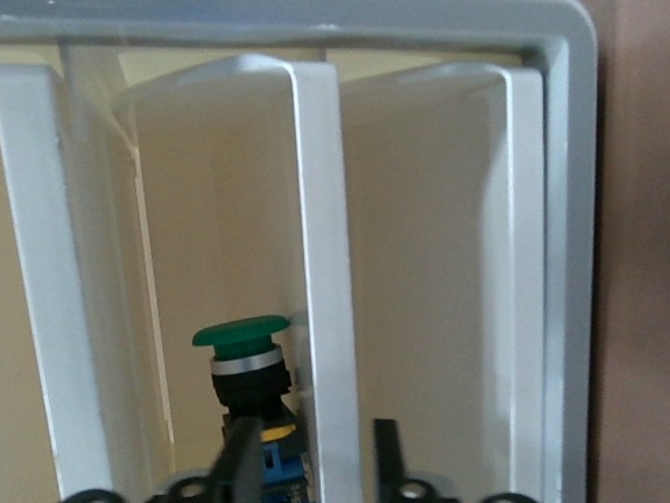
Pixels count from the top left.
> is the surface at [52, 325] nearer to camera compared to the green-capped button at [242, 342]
Yes.
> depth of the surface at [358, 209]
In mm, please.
339
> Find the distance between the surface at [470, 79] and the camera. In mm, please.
165
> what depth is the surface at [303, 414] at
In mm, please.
197
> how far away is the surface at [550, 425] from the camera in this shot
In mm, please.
172
